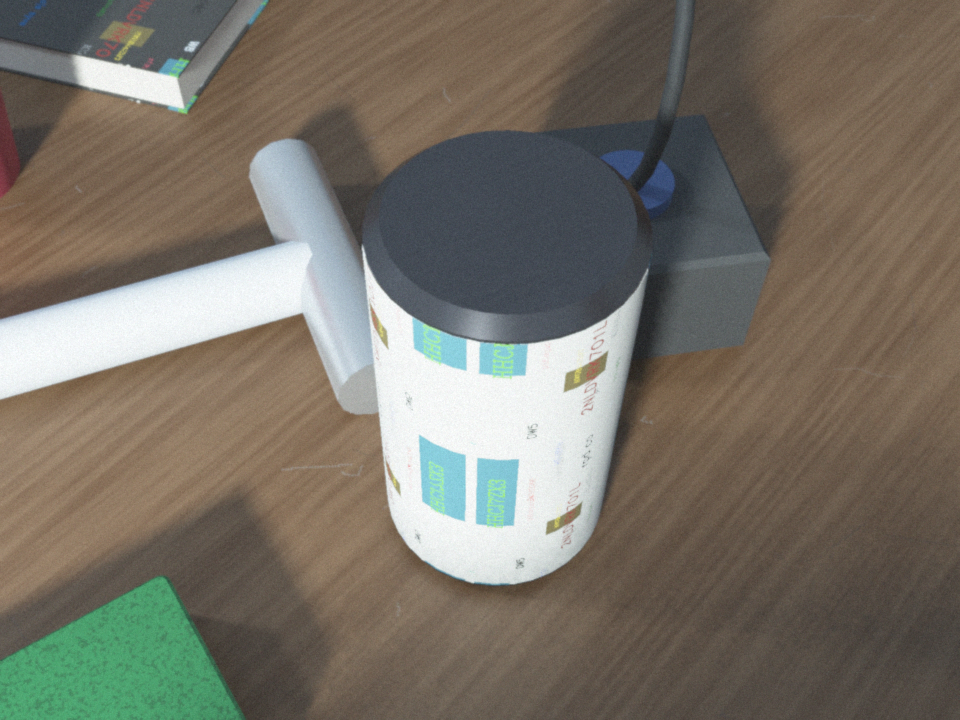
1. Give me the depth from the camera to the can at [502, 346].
23.1 centimetres
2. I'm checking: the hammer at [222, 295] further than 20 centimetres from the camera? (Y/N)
Y
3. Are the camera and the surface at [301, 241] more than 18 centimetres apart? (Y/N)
Y
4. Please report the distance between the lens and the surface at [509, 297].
23.2 centimetres
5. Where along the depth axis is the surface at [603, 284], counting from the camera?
23.5 centimetres
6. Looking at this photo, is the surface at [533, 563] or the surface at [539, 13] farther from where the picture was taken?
the surface at [539, 13]
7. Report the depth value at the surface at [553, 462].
27.2 centimetres
